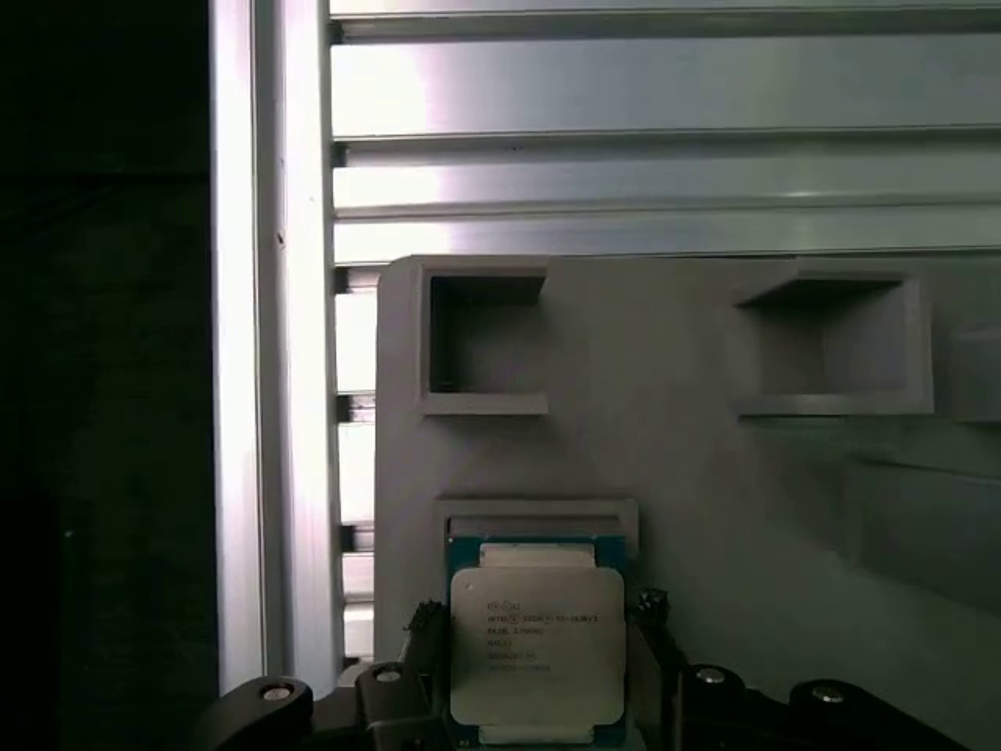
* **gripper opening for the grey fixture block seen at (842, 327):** 5 cm
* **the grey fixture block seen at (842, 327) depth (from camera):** 18 cm
